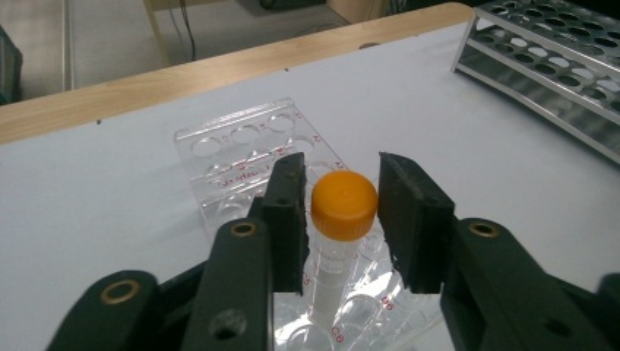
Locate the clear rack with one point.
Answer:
(242, 146)

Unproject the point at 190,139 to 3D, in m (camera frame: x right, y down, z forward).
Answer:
(-0.069, -0.021, 0.185)

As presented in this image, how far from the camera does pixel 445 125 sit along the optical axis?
0.31 m

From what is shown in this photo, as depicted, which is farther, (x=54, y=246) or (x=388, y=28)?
(x=388, y=28)

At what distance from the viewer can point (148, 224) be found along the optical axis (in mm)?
227

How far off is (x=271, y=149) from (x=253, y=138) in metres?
0.01

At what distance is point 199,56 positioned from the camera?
166.8 cm

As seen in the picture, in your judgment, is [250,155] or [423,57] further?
[423,57]

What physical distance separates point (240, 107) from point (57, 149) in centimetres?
16.2

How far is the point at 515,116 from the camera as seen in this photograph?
1.064 feet

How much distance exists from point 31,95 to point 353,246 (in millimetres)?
1855

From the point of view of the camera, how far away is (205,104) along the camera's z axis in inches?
12.58

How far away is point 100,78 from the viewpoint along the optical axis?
152.6cm

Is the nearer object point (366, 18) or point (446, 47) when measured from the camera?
point (446, 47)

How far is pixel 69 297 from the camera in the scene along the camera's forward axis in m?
0.19

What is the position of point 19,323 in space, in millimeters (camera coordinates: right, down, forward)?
(-167, 85, 182)

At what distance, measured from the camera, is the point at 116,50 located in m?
1.70

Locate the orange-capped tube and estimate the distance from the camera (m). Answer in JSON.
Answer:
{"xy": [344, 204], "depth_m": 0.084}

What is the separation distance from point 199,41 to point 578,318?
201.6 centimetres
